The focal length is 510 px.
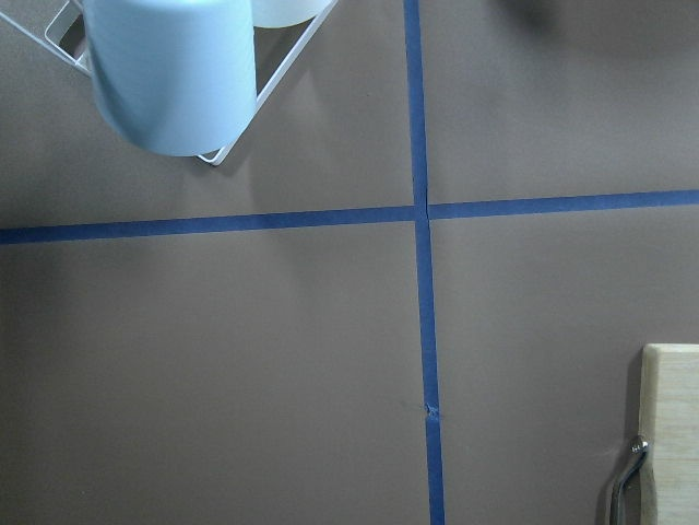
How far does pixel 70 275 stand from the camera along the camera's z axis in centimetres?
32.9

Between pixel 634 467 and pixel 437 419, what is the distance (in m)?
0.138

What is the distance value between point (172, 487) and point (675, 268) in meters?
0.368

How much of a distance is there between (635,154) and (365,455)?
269mm

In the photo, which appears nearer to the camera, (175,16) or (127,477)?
(175,16)

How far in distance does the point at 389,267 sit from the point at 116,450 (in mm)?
217

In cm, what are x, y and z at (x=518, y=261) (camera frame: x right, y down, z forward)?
(11.2, -0.2, 33.8)

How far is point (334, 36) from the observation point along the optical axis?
32.7 cm

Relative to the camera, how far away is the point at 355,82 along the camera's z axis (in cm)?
32.9

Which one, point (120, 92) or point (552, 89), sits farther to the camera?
point (552, 89)

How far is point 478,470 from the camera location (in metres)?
0.344

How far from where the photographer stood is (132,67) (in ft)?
0.648

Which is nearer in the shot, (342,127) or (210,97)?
(210,97)

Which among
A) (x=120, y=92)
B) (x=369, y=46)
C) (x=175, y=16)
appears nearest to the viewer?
(x=175, y=16)

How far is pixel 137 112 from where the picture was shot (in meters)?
0.214

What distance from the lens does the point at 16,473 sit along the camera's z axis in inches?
13.14

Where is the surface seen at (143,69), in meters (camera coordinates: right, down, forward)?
(-0.081, -0.077, 0.198)

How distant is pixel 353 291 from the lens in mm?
335

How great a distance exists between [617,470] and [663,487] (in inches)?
1.13

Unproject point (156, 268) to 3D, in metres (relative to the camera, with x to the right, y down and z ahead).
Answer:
(-0.126, 0.002, 0.330)

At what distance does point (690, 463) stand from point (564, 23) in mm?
302

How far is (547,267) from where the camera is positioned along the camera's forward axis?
0.338 metres

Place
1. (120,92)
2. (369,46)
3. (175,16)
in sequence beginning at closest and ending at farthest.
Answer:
(175,16)
(120,92)
(369,46)
